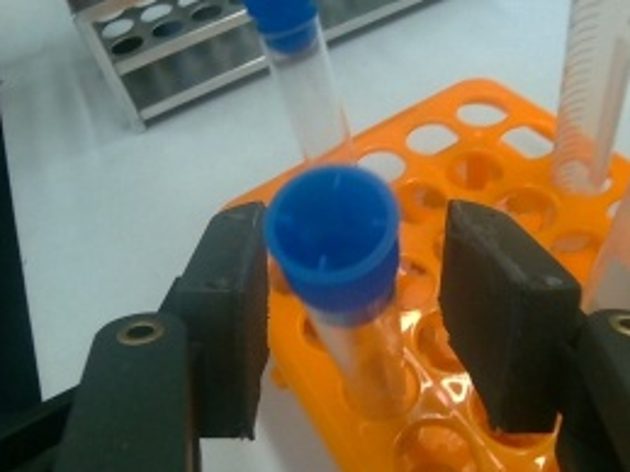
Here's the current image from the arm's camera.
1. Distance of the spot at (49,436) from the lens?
7cm.
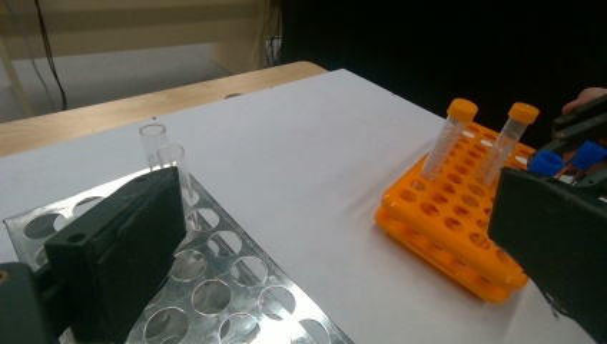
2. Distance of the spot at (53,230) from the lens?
17cm.
